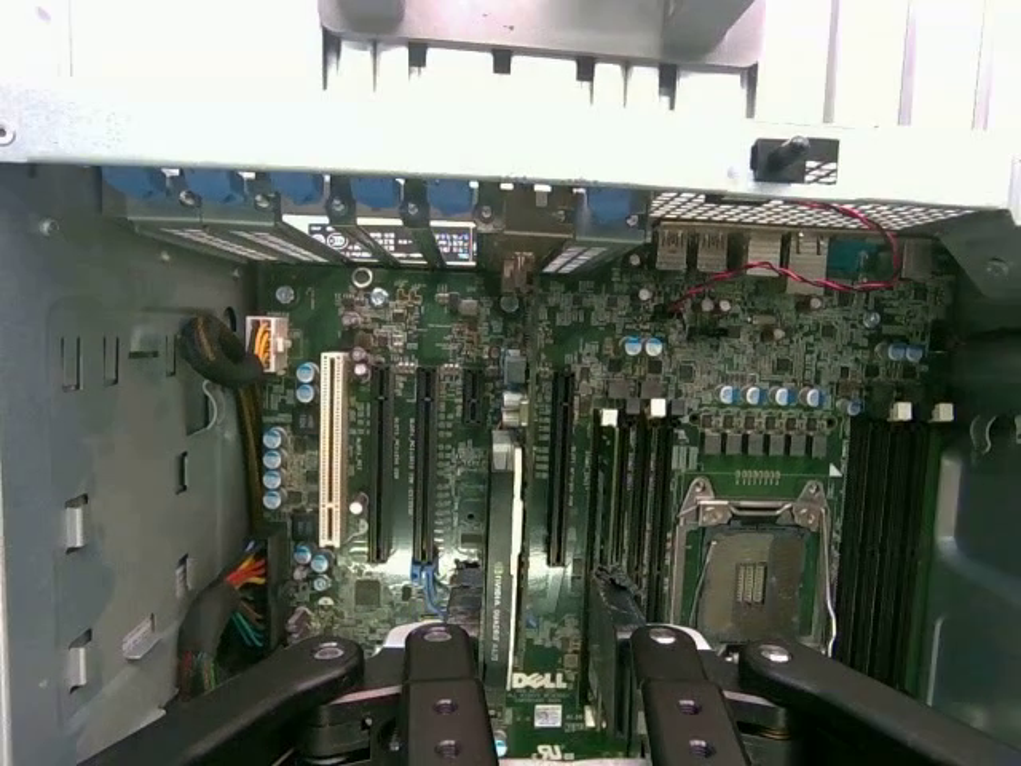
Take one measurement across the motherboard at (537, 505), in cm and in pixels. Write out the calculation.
Real size ≈ 27.5 cm
Edges: (266, 519), (848, 490)
Size in the image = sqrt((848 - 266)^2 + (519 - 490)^2) = 583 px
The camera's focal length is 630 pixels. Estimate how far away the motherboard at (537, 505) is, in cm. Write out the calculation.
Distance from the camera = focal length * real size / size in the image = 630 * 27.5 / 583 = 29.7 cm
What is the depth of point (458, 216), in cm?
17.4
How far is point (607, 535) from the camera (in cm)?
29.4
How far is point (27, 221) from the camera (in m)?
0.144
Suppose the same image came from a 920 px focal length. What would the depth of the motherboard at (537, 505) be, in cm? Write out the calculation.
Distance from the camera = focal length * real size / size in the image = 920 * 27.5 / 583 = 43.4 cm
